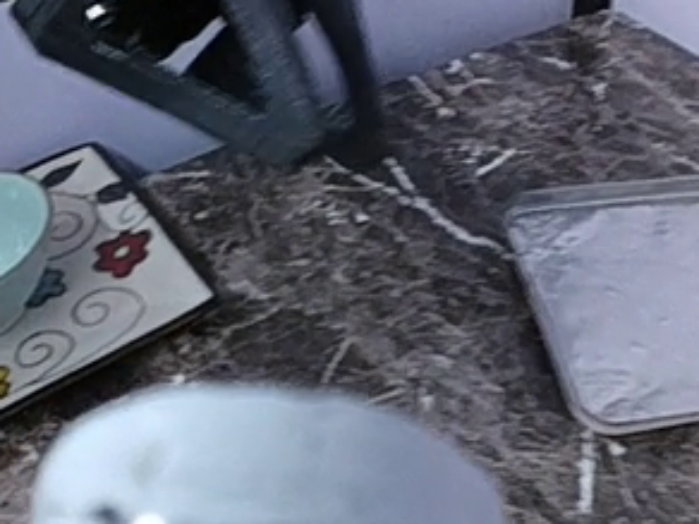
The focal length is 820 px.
Q: depth check: the point at (x=302, y=266) beyond the point at (x=41, y=44)? Format: JSON
A: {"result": true}
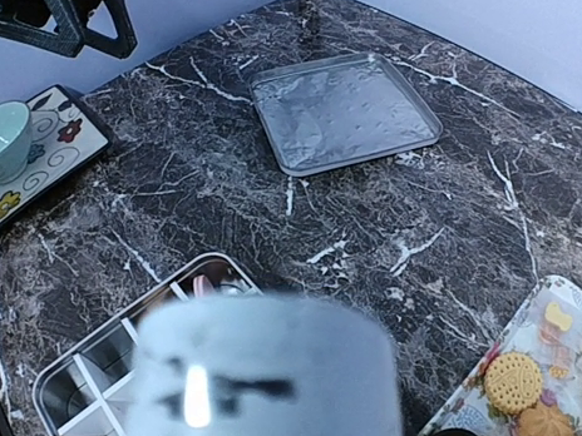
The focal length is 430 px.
Q: depth check: the point at (x=34, y=157) beyond the point at (x=55, y=288)? Format: JSON
A: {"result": true}
